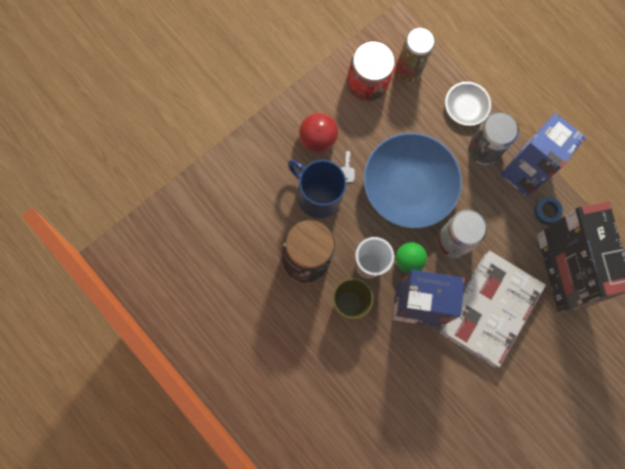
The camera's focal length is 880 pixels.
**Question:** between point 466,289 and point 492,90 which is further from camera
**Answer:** Point 492,90.

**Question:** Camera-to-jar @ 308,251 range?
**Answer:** 148 centimeters.

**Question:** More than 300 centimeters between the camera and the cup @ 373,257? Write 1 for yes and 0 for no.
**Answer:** 0

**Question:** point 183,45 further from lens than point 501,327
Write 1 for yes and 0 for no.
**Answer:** 1

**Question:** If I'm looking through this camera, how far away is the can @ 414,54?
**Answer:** 158 centimeters.

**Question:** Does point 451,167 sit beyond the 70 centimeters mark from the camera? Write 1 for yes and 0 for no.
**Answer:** 1

